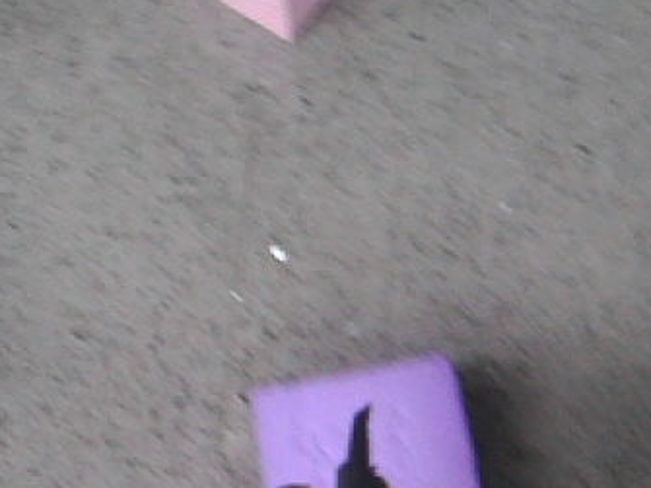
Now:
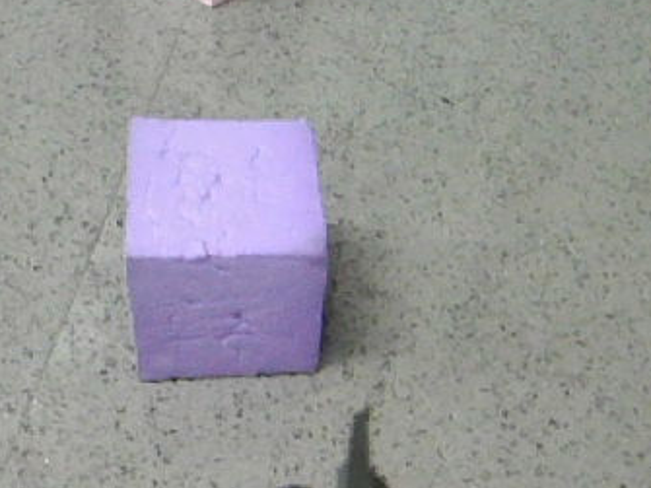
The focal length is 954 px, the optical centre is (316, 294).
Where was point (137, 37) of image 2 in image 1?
[210, 107]
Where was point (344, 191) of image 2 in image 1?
[477, 312]
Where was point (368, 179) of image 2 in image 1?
[501, 289]
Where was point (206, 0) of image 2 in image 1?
[283, 36]
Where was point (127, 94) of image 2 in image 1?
[216, 203]
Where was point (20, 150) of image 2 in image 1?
[119, 308]
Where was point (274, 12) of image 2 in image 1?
[365, 35]
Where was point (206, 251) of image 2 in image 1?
out of view
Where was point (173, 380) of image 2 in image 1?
out of view
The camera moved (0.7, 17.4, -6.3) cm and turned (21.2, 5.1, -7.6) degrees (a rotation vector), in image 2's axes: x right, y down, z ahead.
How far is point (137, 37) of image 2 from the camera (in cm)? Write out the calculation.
In image 1: (210, 107)
Lens distortion: small
With the camera's turn undone = (210, 107) rotated by (-21.2, -5.1, 7.6) degrees = (125, 445)
Parallax in y = 445 - 37 = 408 px
Pixels from centre = 445 - 294 = 151 px
Depth = (focal length · move down - pixels from centre · move ahead) / parallax = (954 · 17.4 - 151 · (-6.3)) / 408 = (16599.6 - (-951.3)) / 408 = 17550.9 / 408 = 43.0 cm
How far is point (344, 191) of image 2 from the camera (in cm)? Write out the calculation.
In image 1: (477, 312)
Lens distortion: small
With the camera's turn undone = (477, 312) rotated by (-21.2, -5.1, 7.6) degrees = (371, 699)
Parallax in y = 699 - 191 = 508 px
Pixels from centre = 699 - 294 = 405 px
Depth = (focal length · move down - pixels from centre · move ahead) / parallax = (954 · 17.4 - 405 · (-6.3)) / 508 = (16599.6 - (-2551.5)) / 508 = 19151.1 / 508 = 37.7 cm
